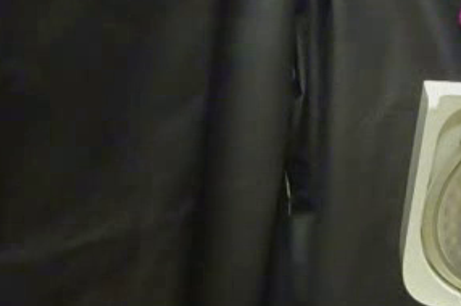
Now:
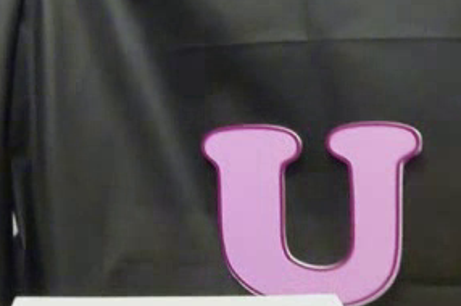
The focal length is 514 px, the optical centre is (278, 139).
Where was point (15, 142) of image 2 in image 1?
[303, 4]
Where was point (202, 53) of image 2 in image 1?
out of view
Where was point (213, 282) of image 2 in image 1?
out of view
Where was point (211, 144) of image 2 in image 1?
out of view
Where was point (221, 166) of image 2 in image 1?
out of view
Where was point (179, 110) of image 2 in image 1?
out of view
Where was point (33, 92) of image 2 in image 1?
out of view
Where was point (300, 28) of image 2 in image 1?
out of view
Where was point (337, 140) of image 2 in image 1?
out of view
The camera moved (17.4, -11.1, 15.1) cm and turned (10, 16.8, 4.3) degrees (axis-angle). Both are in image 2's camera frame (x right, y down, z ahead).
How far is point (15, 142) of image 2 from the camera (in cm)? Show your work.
Match in image 1: (303, 4)
Lens distortion: too large to triangulate
Depth by eye ≈ 71.3 cm
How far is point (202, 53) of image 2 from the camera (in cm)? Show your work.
Match in image 1: out of view, so can't triangulate
Depth by eye ≈ 79.7 cm
